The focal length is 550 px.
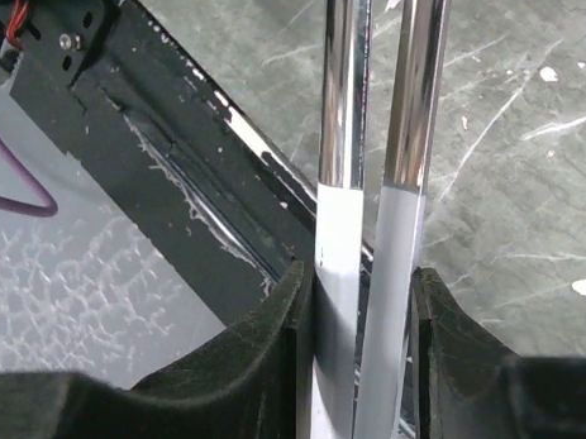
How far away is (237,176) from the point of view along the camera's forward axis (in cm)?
35.1

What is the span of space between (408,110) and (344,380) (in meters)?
0.07

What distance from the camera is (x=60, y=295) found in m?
0.47

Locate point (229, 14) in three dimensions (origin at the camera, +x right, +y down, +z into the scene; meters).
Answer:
(-0.035, -0.119, 0.328)

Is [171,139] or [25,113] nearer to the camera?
[171,139]

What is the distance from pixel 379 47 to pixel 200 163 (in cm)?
14.0

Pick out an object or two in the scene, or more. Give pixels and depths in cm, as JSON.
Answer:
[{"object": "black base rail", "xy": [163, 148], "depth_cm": 37.5}]

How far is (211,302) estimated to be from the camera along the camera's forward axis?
0.38 m

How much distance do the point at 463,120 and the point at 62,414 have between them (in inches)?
10.22

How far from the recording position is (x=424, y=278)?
125 millimetres

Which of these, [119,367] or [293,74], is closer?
[293,74]

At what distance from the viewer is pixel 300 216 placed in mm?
334

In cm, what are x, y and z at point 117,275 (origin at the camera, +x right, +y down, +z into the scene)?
(-12.3, 4.0, 42.4)

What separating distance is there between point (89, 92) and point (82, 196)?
75mm

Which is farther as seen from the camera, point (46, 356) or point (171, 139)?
point (46, 356)

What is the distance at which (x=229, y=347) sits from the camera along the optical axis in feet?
0.31

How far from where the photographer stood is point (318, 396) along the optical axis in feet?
0.43

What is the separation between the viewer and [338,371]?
5.18 inches
